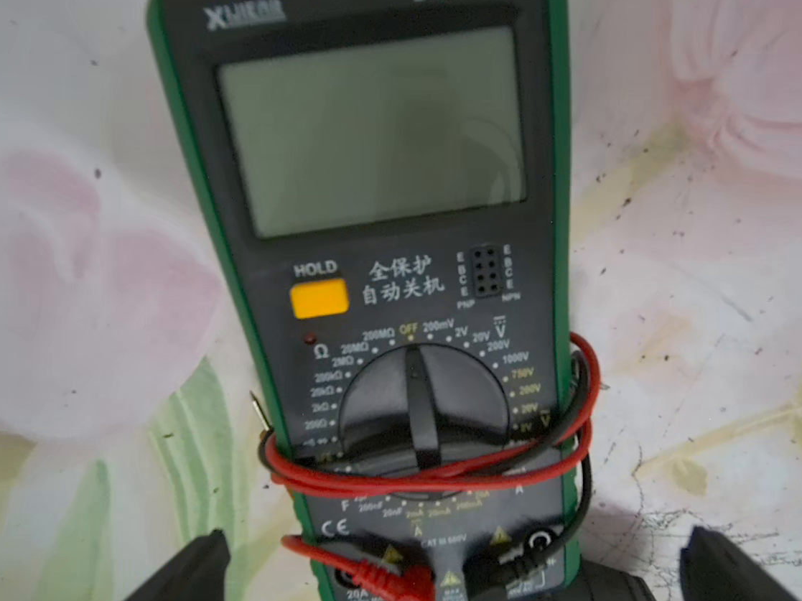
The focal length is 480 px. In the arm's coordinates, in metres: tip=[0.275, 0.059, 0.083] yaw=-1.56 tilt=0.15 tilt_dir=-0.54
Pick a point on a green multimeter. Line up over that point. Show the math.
Green multimeter: at (375, 130)
Where the gripper would land: (449, 463)
Error right in the image ≈ -0.014 m
Error up in the image ≈ 0.075 m
Image right, in the arm's axes = (cos(yaw), sin(yaw)) = (cos(-1.56), sin(-1.56)) = (0.011, -1.000)
Image up, in the arm's axes = (-sin(yaw), cos(yaw)) = (1.000, 0.011)
Move = error right * image right + error up * image up = -0.014 * (0.011, -1.000) + 0.075 * (1.000, 0.011) = (0.075, 0.015) m
Target = tip + move = (0.275, 0.059) + (0.075, 0.015) = (0.350, 0.074) m
Distance to move = sqrt(0.075^2 + 0.015^2) = 0.076 m
Lined up before moving (within 0.02 m)? 0.076 >= 0.02, so no
